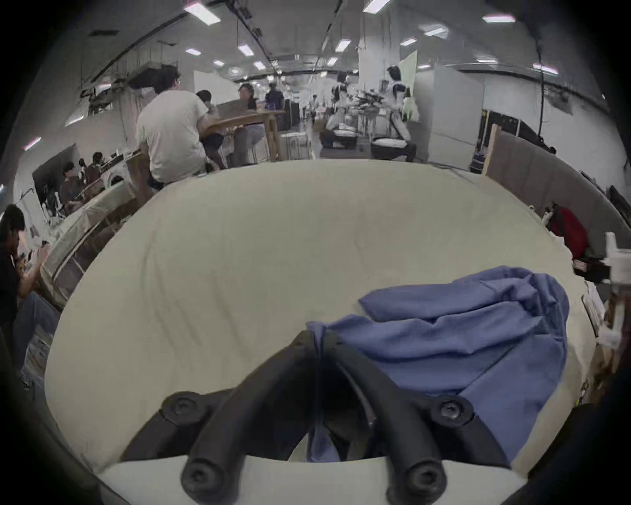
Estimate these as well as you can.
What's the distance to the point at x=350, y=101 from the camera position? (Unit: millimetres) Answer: 2518 millimetres
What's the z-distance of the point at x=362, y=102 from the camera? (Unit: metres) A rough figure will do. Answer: 2.39 metres
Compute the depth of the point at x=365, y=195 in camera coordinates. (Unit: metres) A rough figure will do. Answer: 0.51 metres
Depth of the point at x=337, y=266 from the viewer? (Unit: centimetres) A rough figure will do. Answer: 31 centimetres
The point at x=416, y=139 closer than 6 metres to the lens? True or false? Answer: true
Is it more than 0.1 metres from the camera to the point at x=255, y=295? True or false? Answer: true
